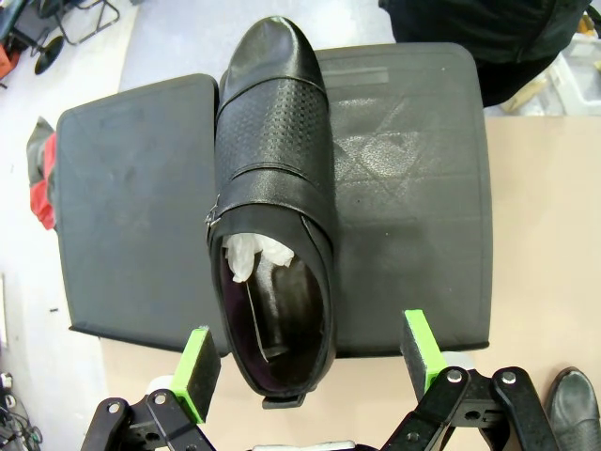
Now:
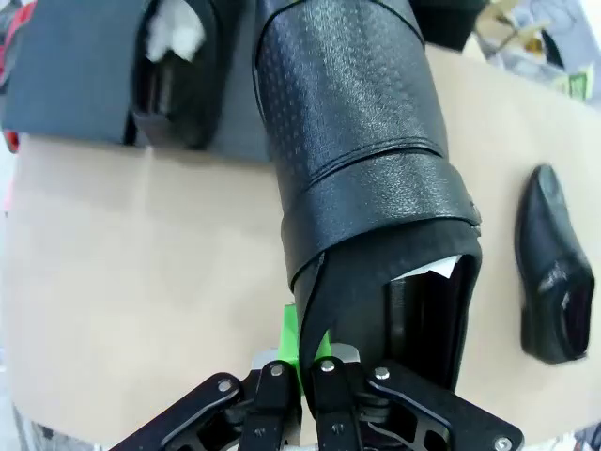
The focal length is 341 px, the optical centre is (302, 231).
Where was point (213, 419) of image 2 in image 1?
on the gripper
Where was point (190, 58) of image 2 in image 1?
[285, 261]
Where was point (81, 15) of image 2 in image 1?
[115, 191]
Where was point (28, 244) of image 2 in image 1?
hidden
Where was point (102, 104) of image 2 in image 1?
[186, 308]
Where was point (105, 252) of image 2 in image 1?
[234, 437]
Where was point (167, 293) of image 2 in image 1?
out of view
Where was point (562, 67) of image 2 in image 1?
out of view
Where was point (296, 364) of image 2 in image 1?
on the gripper
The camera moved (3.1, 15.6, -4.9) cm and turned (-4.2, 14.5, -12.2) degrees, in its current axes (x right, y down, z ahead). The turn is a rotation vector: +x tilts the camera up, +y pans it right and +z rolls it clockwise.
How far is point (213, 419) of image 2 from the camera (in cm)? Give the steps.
In image 1: it moves with the camera, so can't triangulate
Estimated depth ≈ 8.8 cm
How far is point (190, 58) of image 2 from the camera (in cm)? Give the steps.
In image 1: (285, 261)
Lens distortion: too large to triangulate
Estimated depth ≈ 27.9 cm
